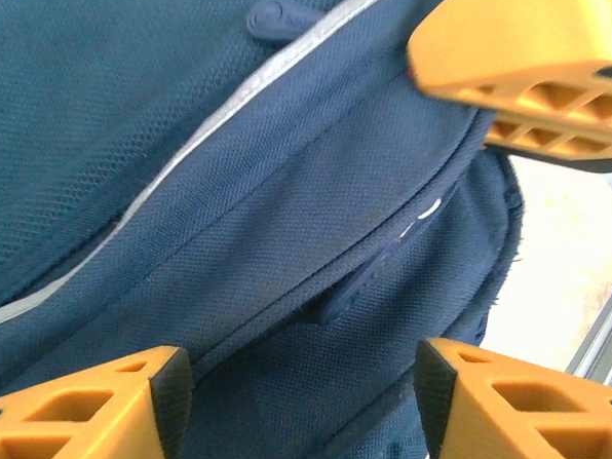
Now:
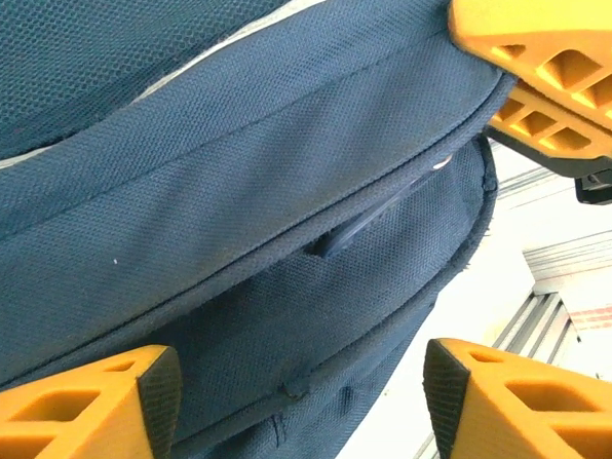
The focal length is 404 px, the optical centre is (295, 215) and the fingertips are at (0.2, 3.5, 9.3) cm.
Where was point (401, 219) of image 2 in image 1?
[406, 269]
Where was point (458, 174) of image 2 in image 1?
[473, 198]
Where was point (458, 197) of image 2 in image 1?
[476, 225]
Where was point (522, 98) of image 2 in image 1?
[513, 119]
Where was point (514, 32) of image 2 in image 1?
[479, 76]
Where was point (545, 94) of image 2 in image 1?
[536, 117]
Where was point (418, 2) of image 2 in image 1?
[372, 50]
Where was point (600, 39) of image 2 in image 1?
[573, 69]
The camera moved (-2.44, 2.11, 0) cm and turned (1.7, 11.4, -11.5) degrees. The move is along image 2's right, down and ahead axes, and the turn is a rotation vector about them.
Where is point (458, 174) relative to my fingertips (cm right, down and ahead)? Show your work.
Match in image 1: (473, 198)
Lens distortion: small
With the camera's turn undone = (473, 198) rotated by (-1.7, -11.4, 11.5) degrees = (383, 236)
Shift in x = 383 − 458 = -75 px
Pixels from centre = 383 − 295 = 88 px
Depth = (focal length × move right − pixels from centre × move ahead) ÷ shift = (404 × (-2.44) − 88 × 0) ÷ (-75) = (-985.76 − 0) ÷ (-75) = -985.76 ÷ (-75) = 13.1 cm
Right of the camera = (x − centre x) × depth ÷ focal length = (458 − 295) × 13.1 ÷ 404 = 5.3 cm
Down from the camera = (y − centre y) × depth ÷ focal length = (174 − 215) × 13.1 ÷ 404 = -1.3 cm
Offset = (right, down, depth) − fingertips = (5.3, -1.3, 13.1) − (0.2, 3.5, 9.3) = (5.1, -4.8, 3.8) cm
Between the fingers? no
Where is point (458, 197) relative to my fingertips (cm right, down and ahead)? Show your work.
Match in image 1: (476, 225)
Lens distortion: small
With the camera's turn undone = (476, 225) rotated by (-1.7, -11.4, 11.5) degrees = (381, 262)
Shift in x = 381 − 458 = -77 px
Pixels from centre = 381 − 295 = 86 px
Depth = (focal length × move right − pixels from centre × move ahead) ÷ shift = (404 × (-2.44) − 86 × 0) ÷ (-77) = (-985.76 − 0) ÷ (-77) = -985.76 ÷ (-77) = 12.8 cm
Right of the camera = (x − centre x) × depth ÷ focal length = (458 − 295) × 12.8 ÷ 404 = 5.2 cm
Down from the camera = (y − centre y) × depth ÷ focal length = (197 − 215) × 12.8 ÷ 404 = -0.6 cm
Offset = (right, down, depth) − fingertips = (5.2, -0.6, 12.8) − (0.2, 3.5, 9.3) = (5.0, -4.1, 3.5) cm
Between the fingers? no
